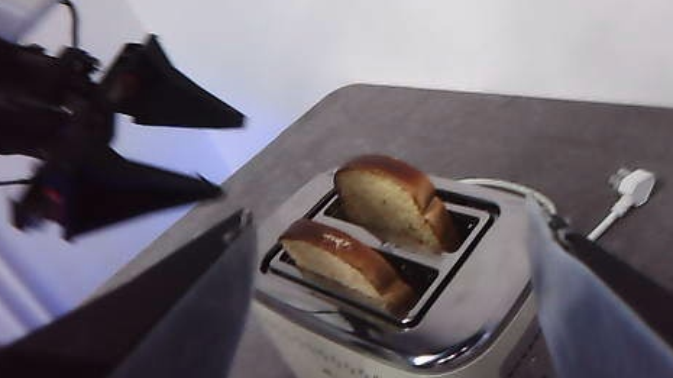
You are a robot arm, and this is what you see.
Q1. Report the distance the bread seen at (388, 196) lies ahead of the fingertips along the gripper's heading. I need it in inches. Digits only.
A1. 12.9

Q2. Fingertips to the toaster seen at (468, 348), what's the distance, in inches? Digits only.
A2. 1.7

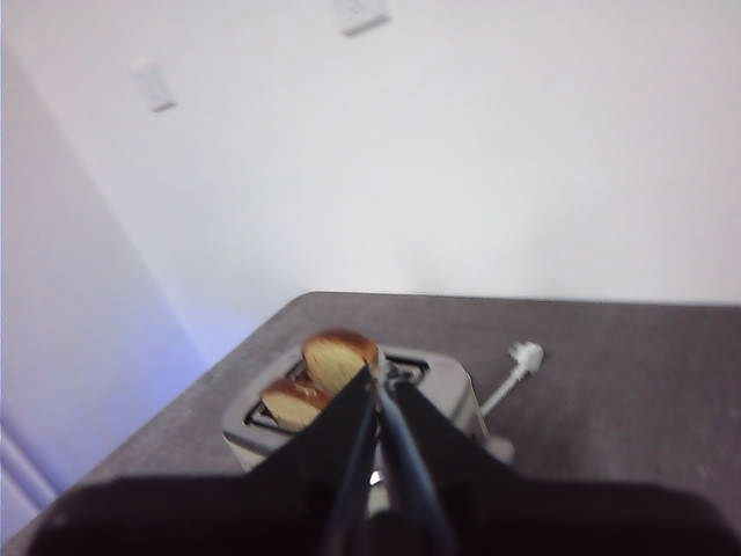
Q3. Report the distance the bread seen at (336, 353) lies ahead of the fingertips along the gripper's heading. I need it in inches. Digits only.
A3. 13.7

